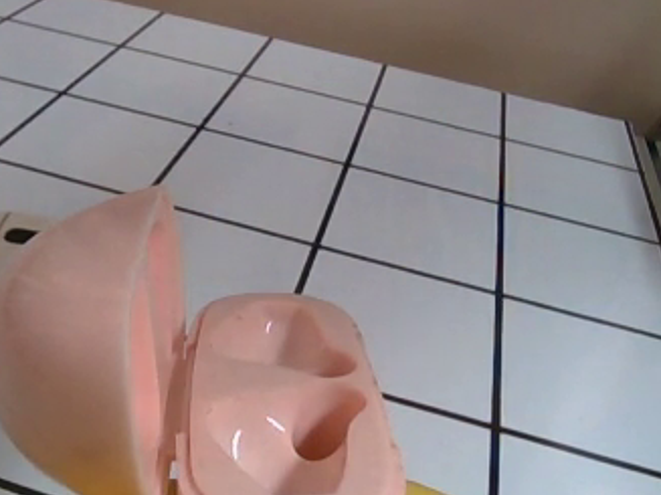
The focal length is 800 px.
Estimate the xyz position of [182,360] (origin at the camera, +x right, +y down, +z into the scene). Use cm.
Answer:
(-1.6, 1.2, 8.6)

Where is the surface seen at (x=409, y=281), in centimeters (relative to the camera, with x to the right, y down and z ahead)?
(4.0, 1.8, 42.6)

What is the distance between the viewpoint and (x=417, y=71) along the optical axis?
743mm

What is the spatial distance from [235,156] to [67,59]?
0.175 meters

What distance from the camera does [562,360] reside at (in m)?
0.396

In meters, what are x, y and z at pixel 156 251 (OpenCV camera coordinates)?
(-0.018, 0.000, 0.080)

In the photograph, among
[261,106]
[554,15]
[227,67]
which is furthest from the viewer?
[554,15]

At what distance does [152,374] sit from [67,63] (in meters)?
0.548

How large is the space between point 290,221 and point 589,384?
0.581 feet

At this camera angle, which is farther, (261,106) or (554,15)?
(554,15)

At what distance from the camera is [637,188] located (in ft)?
1.871

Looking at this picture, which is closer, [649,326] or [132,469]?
[132,469]

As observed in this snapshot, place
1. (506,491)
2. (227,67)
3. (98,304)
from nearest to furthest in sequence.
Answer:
(98,304) → (506,491) → (227,67)

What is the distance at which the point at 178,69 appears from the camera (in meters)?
0.594

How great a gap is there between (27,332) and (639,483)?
32.7cm

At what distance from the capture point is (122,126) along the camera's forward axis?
506 millimetres

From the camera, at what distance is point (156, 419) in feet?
0.238

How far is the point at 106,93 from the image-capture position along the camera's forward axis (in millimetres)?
540

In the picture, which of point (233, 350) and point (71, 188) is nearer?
point (233, 350)

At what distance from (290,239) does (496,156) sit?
0.202 metres

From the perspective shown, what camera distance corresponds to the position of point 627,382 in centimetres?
39.3

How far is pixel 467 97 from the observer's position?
0.653 m

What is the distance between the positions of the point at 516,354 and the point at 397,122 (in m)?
0.245
